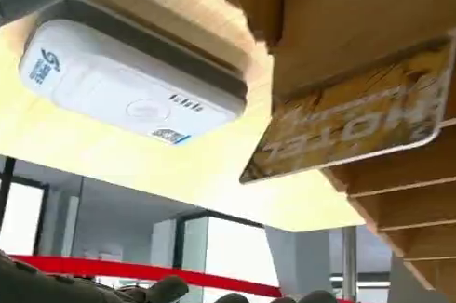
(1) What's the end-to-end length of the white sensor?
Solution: Approximately 0.123 m.
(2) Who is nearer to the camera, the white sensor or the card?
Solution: The card.
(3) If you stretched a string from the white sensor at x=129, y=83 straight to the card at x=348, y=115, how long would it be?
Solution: Close to 0.162 m.
